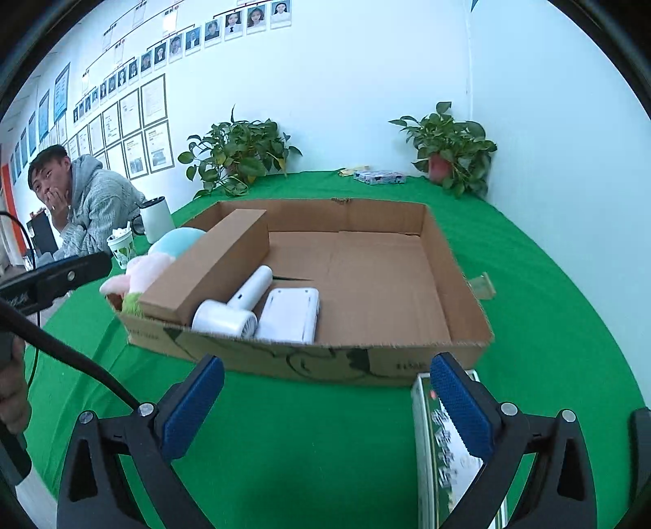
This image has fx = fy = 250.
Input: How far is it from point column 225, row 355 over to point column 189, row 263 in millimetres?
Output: 121 millimetres.
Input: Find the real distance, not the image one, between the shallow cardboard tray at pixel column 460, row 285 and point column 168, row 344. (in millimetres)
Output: 332 millimetres.
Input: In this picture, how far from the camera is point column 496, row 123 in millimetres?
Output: 641 millimetres.
